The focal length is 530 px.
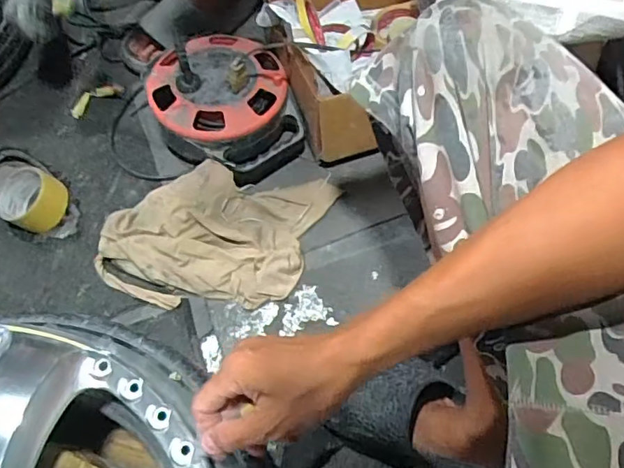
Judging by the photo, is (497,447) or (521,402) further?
(497,447)

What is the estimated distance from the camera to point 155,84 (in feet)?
2.617

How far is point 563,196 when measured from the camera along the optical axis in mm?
322

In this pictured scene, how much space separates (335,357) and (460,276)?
10.0cm

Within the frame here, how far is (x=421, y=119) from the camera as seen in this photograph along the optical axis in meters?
0.410

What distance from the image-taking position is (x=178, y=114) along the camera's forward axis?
75.8 cm

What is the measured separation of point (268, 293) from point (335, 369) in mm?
342

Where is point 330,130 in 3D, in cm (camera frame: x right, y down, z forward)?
(2.6, -14.2, 73.5)

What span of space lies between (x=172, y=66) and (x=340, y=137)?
268 millimetres

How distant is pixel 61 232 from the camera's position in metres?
0.772

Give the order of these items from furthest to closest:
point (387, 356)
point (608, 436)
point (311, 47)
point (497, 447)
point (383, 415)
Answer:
point (311, 47) > point (383, 415) > point (497, 447) > point (387, 356) > point (608, 436)

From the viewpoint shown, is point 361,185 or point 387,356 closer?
point 387,356

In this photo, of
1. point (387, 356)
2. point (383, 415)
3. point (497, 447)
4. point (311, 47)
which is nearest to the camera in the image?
point (387, 356)

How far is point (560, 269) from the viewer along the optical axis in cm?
32.2

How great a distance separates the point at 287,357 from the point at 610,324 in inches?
8.46

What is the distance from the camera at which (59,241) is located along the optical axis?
0.762 m

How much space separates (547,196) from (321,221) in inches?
17.88

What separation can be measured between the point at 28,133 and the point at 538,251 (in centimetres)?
81.0

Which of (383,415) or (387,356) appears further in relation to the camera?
(383,415)

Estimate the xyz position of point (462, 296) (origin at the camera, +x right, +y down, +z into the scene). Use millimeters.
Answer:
(97, 40, 345)

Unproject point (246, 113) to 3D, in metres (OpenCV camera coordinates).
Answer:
(-0.094, -0.172, 0.763)

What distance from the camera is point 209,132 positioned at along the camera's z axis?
744 millimetres

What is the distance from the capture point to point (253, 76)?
79.3cm
